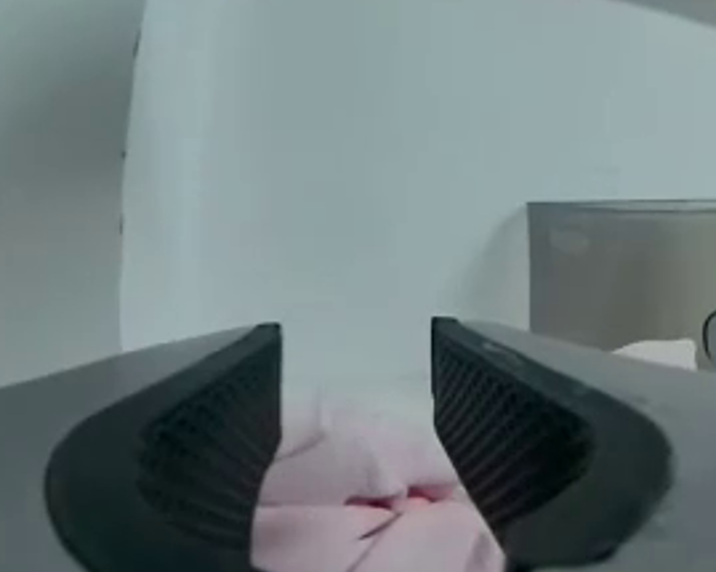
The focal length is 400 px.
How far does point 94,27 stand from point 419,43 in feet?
1.25

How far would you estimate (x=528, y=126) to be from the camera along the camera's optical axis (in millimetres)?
489

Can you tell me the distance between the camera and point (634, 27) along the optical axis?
481mm

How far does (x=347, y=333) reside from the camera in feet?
1.70

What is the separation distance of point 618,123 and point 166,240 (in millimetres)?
629

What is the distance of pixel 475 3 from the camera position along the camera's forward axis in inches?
17.21

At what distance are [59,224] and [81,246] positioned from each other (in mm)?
24

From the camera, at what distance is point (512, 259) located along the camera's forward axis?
528mm

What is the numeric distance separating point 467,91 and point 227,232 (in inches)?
13.92

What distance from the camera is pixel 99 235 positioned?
0.883ft

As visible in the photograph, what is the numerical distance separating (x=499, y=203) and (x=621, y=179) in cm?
21.6

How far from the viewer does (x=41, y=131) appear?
24.4 cm

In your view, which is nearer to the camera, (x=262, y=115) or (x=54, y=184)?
(x=54, y=184)

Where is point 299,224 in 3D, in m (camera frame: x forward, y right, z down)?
(0.476, -0.070, -0.071)

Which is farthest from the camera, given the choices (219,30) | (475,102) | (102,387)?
(475,102)

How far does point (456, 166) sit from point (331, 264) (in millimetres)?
200

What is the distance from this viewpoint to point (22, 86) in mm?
232

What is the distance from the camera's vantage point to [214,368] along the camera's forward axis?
8.3 cm

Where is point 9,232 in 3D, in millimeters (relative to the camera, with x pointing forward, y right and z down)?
(260, -272, -19)

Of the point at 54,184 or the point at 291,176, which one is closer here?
the point at 54,184

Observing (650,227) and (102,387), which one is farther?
(650,227)

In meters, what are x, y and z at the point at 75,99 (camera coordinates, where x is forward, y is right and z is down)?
(0.241, -0.217, -0.124)

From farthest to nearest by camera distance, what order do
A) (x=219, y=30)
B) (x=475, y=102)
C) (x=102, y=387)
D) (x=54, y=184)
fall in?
(x=475, y=102) > (x=219, y=30) > (x=54, y=184) > (x=102, y=387)
